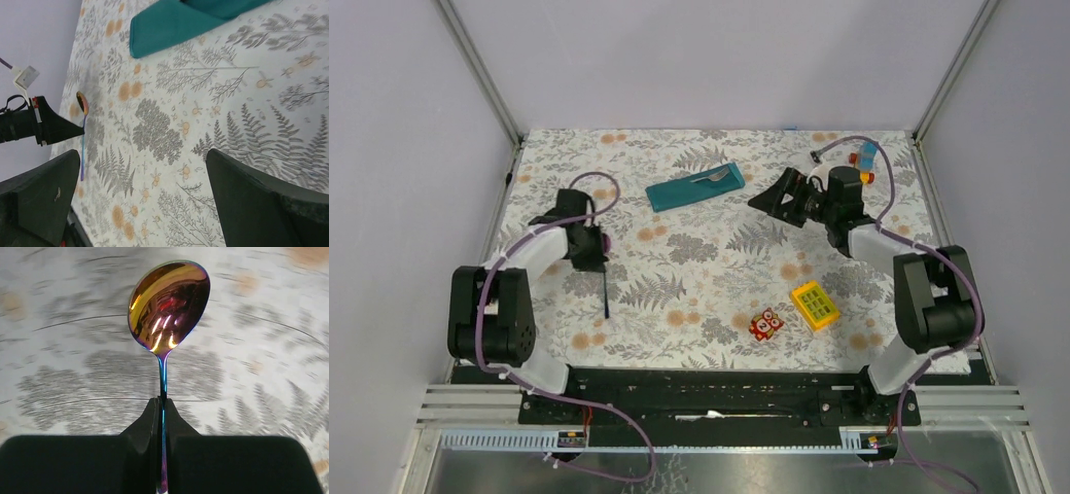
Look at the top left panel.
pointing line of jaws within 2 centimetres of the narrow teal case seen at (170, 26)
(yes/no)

no

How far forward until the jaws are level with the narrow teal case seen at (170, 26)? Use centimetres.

23.4 centimetres

